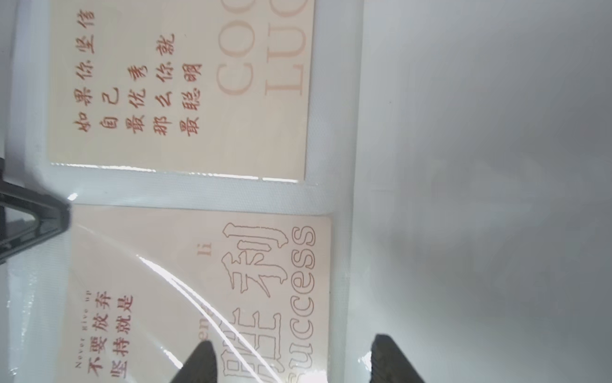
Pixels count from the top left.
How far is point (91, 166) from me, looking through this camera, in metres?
Approximately 0.162 m.

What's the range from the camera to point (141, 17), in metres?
Approximately 0.153 m.

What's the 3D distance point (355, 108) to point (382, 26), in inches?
Approximately 1.4 in.

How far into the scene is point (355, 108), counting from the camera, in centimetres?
Approximately 15.0 cm.

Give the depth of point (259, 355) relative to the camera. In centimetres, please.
Approximately 16.8 cm.

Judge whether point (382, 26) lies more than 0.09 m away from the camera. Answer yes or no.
Yes.

